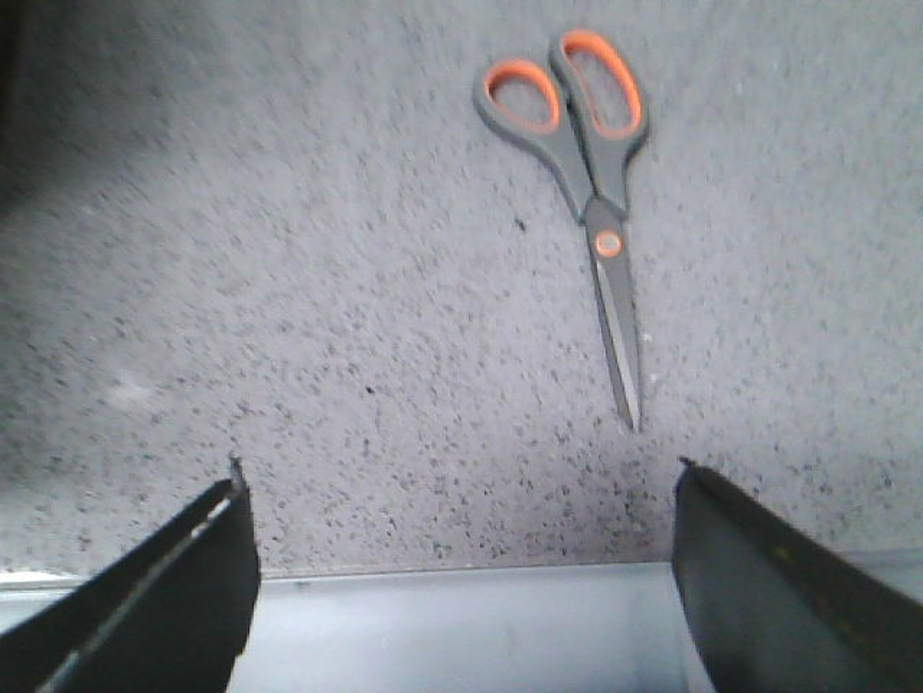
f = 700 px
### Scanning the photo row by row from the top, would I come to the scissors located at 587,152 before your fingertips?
yes

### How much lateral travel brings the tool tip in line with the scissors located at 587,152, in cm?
5.7 right

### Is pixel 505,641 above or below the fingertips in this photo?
below

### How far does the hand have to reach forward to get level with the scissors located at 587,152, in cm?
22.7

